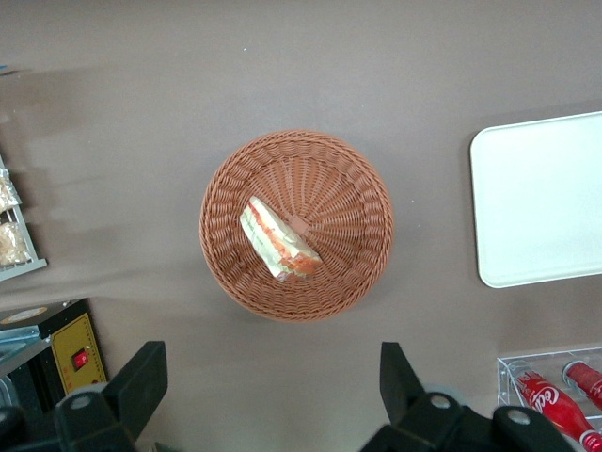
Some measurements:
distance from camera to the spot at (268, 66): 56.8 cm.
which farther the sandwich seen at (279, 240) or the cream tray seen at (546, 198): The cream tray.
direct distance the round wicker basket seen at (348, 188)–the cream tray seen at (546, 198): 32.7 cm.
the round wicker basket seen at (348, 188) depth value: 58.2 cm.
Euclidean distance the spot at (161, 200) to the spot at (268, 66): 27.5 cm.
